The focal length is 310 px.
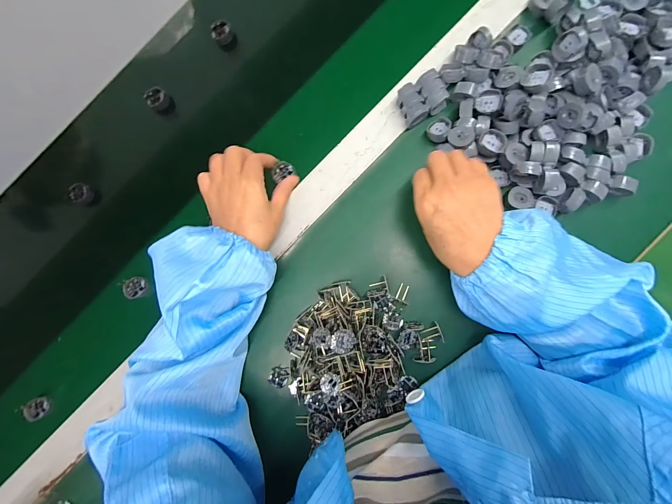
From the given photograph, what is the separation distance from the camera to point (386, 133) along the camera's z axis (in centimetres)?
38.2

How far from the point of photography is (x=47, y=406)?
41.1 centimetres

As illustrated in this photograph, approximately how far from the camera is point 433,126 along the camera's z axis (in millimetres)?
368

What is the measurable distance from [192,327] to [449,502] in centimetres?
26.8

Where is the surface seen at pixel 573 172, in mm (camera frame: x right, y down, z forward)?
(264, -89, 341)

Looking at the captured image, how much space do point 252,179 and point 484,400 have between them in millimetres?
315

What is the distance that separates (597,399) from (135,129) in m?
0.853

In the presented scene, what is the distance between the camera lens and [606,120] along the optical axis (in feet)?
1.113

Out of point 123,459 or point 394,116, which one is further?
point 394,116

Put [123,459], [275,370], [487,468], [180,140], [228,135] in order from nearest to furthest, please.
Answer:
[487,468]
[123,459]
[275,370]
[180,140]
[228,135]

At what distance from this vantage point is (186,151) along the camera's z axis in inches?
30.93

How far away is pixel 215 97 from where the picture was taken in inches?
30.52

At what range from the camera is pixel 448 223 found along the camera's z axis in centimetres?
28.5

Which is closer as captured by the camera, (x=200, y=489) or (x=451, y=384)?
(x=200, y=489)

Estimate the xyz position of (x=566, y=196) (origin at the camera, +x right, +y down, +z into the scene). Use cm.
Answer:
(25.6, -6.2, 34.0)

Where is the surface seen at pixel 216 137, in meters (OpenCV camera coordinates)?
(-0.323, -0.310, 0.828)

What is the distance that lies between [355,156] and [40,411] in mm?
529

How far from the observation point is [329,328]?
1.136ft

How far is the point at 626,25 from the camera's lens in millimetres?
338

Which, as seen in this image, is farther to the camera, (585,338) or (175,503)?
(585,338)

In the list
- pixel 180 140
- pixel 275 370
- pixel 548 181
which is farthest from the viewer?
pixel 180 140

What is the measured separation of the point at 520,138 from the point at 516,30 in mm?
134

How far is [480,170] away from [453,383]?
0.220 m
